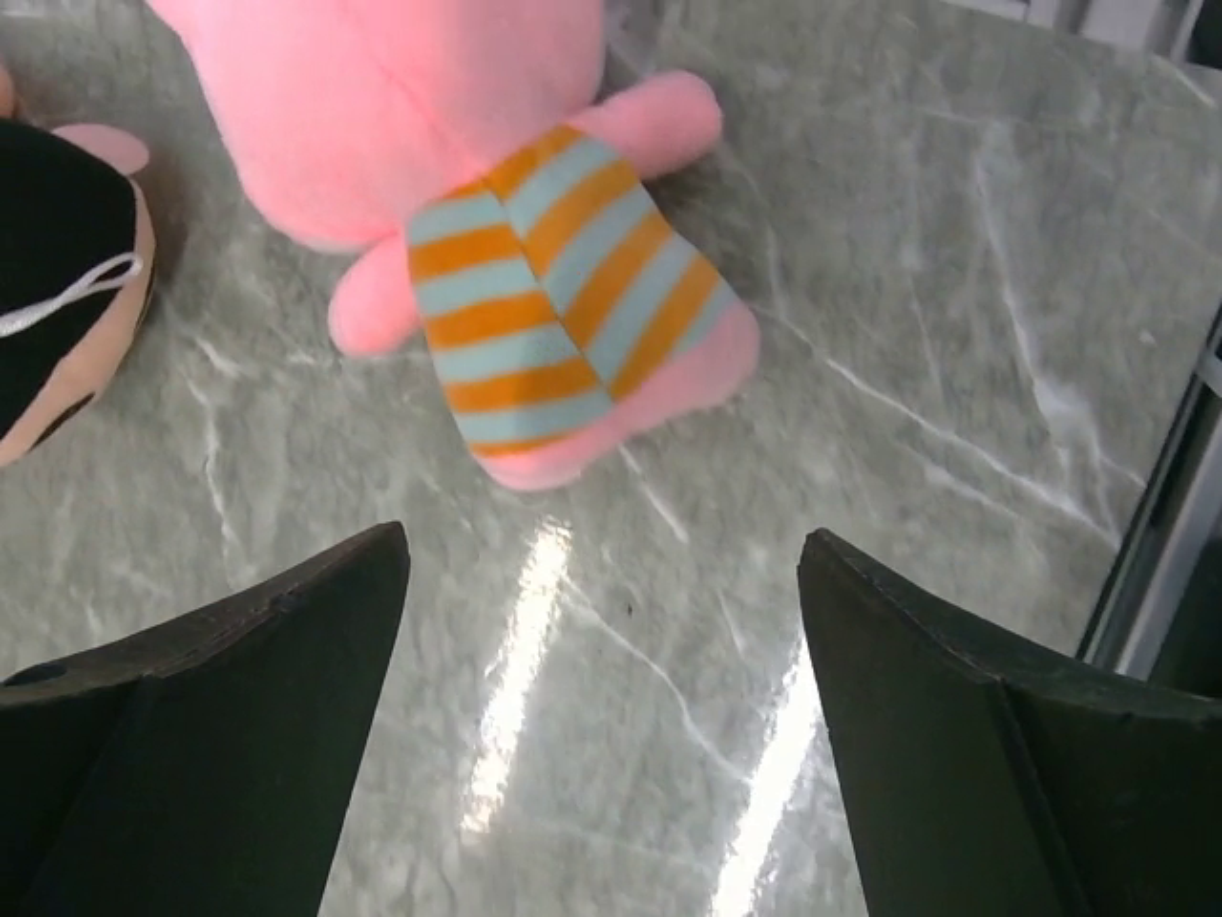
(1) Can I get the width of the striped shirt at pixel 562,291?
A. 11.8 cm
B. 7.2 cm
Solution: B.
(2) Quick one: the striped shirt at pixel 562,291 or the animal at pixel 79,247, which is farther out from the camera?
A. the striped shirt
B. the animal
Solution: B.
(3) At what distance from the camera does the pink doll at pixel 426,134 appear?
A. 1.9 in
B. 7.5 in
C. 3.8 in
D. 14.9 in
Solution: B.
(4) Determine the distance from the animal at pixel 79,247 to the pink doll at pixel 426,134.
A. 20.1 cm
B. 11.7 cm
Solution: B.
